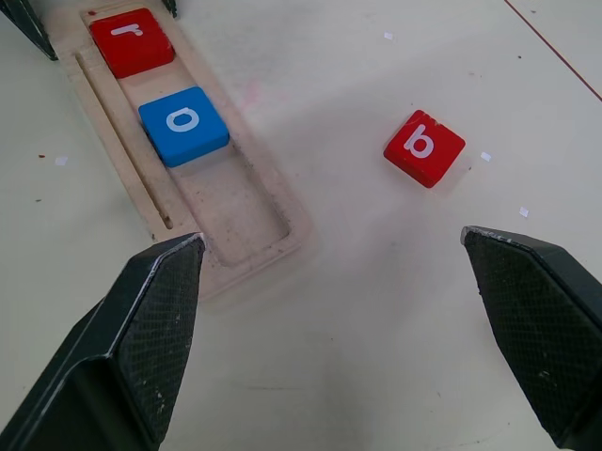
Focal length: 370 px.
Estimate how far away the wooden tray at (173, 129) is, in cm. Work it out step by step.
True size ≈ 6.4 cm
Edge pixels: (115, 165), (226, 97)
Size in the image = √((226 - 115)² + (165 - 97)²) = 130 px
Depth = focal length · true size / size in the image = 370 · 6.4 / 130 = 18.2 cm
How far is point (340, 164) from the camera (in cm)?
18.4
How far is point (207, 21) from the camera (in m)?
0.206
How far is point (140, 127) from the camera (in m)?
0.172
